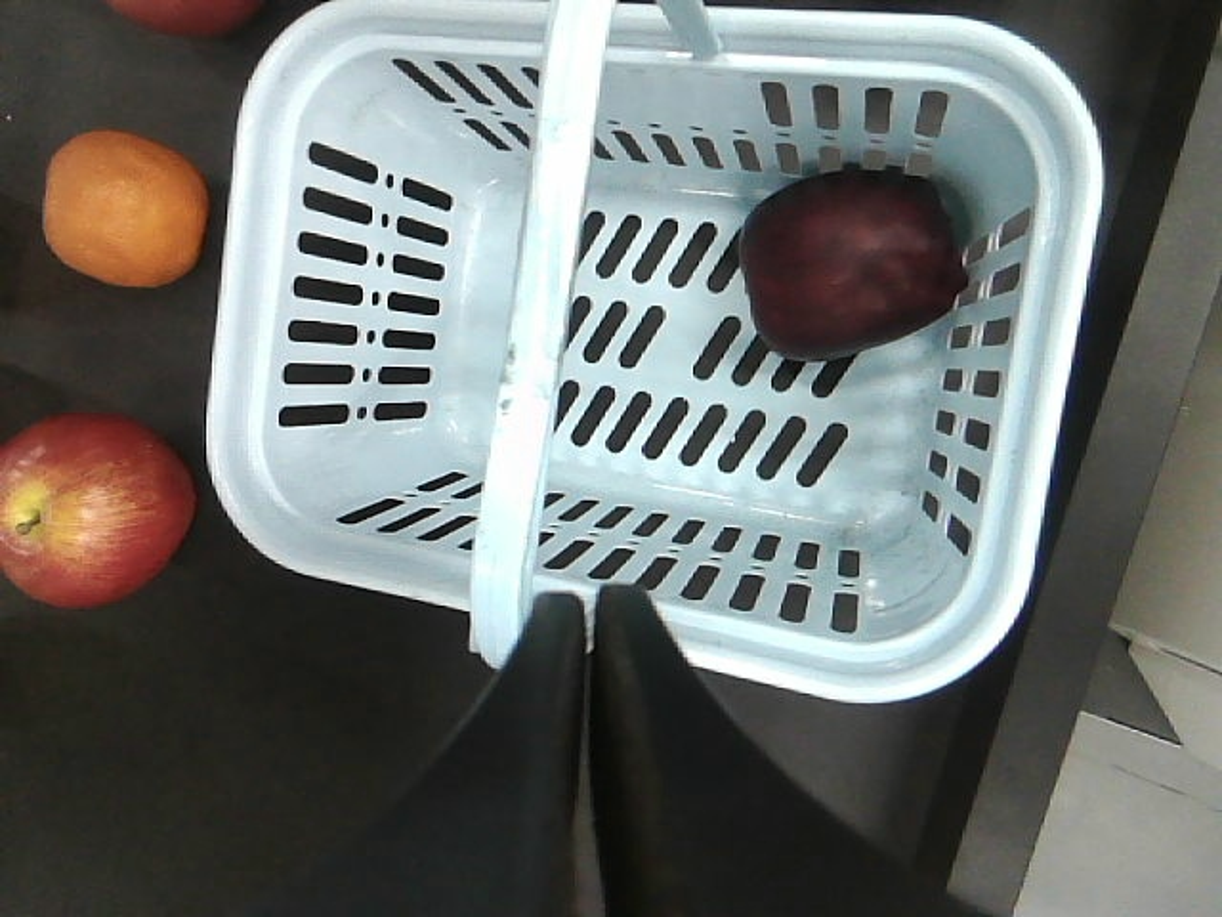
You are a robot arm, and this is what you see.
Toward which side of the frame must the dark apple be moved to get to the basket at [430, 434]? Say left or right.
Left.
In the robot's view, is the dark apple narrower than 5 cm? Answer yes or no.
No.
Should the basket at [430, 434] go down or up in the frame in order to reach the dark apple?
Up.
